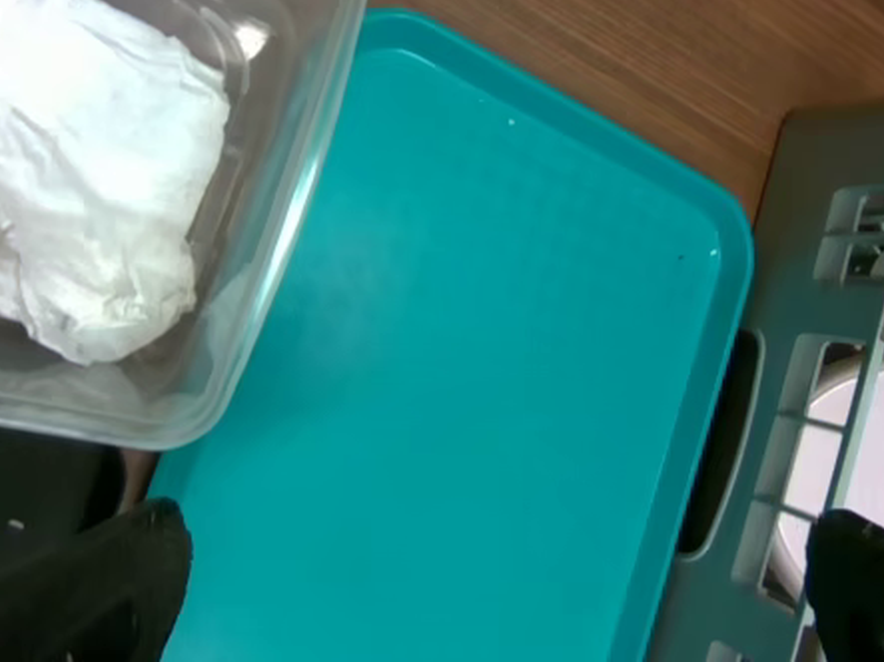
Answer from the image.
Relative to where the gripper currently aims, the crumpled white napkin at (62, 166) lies 16.0 cm to the left and 1.4 cm up.
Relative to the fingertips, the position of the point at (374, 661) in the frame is lower.
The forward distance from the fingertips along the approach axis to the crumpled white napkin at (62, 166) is 16.2 cm.
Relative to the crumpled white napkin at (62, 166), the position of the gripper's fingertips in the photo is lower.
